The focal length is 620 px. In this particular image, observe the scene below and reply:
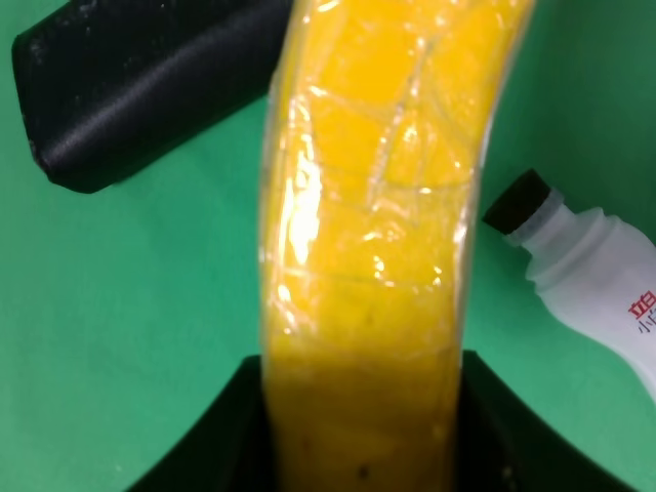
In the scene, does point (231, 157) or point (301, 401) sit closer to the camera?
point (301, 401)

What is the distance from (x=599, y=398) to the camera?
0.209 m

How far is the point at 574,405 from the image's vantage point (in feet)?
0.692

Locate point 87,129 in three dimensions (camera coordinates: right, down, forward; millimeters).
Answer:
(-86, -40, 226)

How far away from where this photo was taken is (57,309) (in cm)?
26.1

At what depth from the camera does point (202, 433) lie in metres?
0.087

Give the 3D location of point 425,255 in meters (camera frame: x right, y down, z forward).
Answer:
(0.015, 0.002, 0.095)

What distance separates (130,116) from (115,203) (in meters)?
0.049

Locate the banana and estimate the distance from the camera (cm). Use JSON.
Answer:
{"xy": [370, 257], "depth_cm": 9.3}

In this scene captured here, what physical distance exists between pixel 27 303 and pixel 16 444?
0.057 meters

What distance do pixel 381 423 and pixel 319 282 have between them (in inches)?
0.93

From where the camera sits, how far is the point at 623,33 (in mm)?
219

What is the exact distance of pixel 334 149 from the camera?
0.093m

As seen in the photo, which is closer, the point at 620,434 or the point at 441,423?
the point at 441,423

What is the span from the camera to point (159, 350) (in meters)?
0.249

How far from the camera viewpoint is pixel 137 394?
24.9 centimetres

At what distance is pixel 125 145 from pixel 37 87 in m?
0.039

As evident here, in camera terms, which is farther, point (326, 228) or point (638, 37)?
point (638, 37)
